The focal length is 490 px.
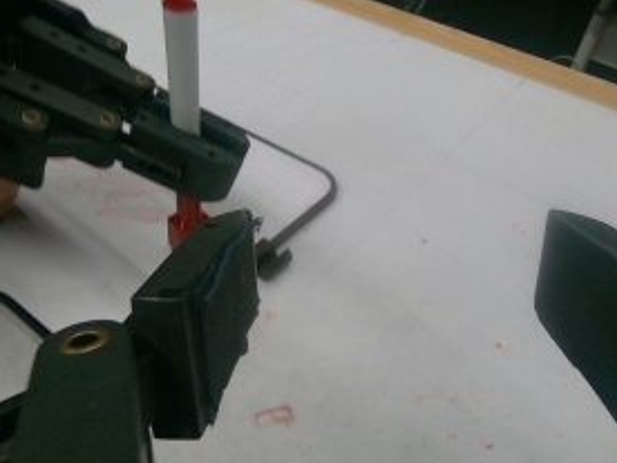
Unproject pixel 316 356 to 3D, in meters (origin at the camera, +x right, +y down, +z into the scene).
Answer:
(0.004, 0.052, 0.203)

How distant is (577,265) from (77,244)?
0.223 m

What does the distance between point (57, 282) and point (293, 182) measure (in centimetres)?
12.7

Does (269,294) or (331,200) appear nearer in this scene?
(269,294)

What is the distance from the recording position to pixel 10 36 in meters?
0.196

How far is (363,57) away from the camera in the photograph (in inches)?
15.96

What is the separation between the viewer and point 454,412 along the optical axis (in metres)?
0.185

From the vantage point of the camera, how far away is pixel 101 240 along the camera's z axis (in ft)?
0.799

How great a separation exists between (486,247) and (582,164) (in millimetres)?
117

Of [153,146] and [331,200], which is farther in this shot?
[331,200]

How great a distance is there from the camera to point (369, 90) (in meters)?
0.365

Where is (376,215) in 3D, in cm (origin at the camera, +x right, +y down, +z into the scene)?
(3.8, -0.9, 26.6)

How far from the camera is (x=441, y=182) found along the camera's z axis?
0.945 feet

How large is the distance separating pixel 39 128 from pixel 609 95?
425mm

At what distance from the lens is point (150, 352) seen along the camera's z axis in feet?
0.234

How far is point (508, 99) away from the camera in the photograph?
36.4cm

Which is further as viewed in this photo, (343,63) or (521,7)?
(521,7)

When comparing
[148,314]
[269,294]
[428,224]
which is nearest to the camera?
[148,314]

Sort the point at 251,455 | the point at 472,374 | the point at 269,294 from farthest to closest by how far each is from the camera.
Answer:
the point at 269,294 → the point at 472,374 → the point at 251,455

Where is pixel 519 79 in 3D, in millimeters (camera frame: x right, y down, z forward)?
(176, -127, 389)

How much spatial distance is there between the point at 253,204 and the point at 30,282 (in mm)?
107

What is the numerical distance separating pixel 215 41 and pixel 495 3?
1465mm

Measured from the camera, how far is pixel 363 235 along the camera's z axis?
254 mm
